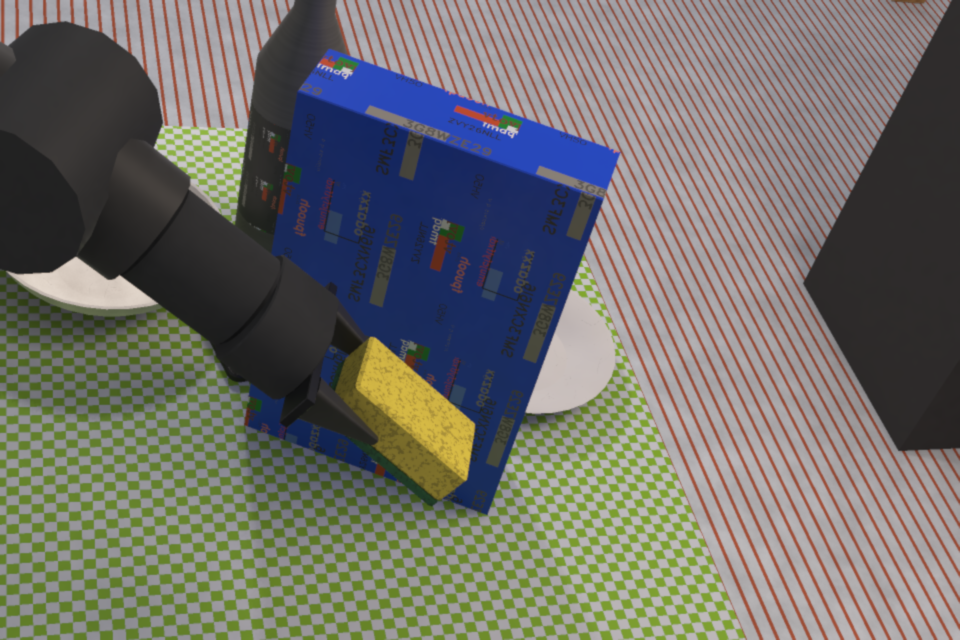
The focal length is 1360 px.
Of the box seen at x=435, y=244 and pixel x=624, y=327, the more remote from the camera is pixel x=624, y=327.
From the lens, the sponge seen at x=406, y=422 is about 30.8 in away.
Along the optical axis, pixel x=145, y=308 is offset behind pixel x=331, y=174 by 7.2 in.
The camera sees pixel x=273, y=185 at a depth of 43.6 in.
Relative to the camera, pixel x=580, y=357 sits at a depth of 45.8 in.
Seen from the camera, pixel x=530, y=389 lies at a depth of 36.8 in.
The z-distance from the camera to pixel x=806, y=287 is 98.1 in.
